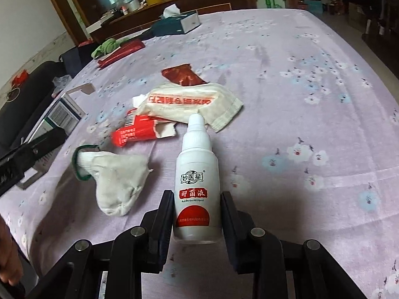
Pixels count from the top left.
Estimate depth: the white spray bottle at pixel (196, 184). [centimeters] ~11.1 cm
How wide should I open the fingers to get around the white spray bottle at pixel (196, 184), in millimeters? ~29 mm
